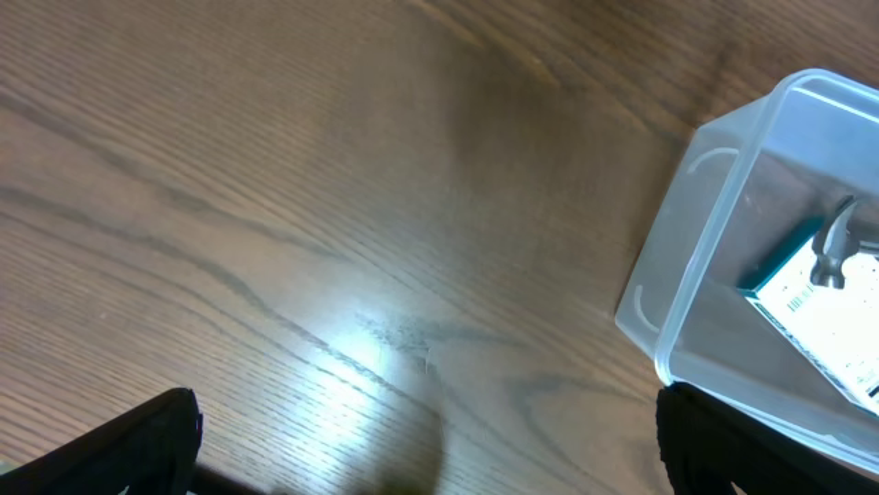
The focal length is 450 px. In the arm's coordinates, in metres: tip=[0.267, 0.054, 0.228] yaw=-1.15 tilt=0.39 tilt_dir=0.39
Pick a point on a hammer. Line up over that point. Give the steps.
Hammer: at (838, 242)
Where the gripper would land: (437, 273)
Gap right in the image ≈ 0.271 m
Gap up in the image ≈ 0.029 m
Image right, in the arm's axes = (cos(yaw), sin(yaw)) = (cos(-1.15), sin(-1.15)) = (0.408, -0.913)
Image up, in the arm's axes = (-sin(yaw), cos(yaw)) = (0.913, 0.408)
Move = gap right × image right + gap up × image up = 0.271 × (0.408, -0.913) + 0.029 × (0.913, 0.408) = (0.137, -0.236) m
Target = tip + move = (0.267, 0.054) + (0.137, -0.236) = (0.404, -0.182) m
Length of the move = √(0.137² + (-0.236)²) = 0.273 m
Lined up to begin with (within 0.02 m)? 0.273 ≥ 0.02, so no
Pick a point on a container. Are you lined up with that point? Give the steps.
Container: at (783, 156)
Where the gripper would land: (437, 273)
Gap right in the image ≈ 0.253 m
Gap up in the image ≈ 0.091 m
Image right, in the arm's axes = (cos(yaw), sin(yaw)) = (cos(-1.15), sin(-1.15)) = (0.408, -0.913)
Image up, in the arm's axes = (-sin(yaw), cos(yaw)) = (0.913, 0.408)
Move = gap right × image right + gap up × image up = 0.253 × (0.408, -0.913) + 0.091 × (0.913, 0.408) = (0.186, -0.194) m
Target = tip + move = (0.267, 0.054) + (0.186, -0.194) = (0.453, -0.140) m
Length of the move = √(0.186² + (-0.194)²) = 0.269 m
Lined up (within 0.02 m)? 0.269 ≥ 0.02, so no
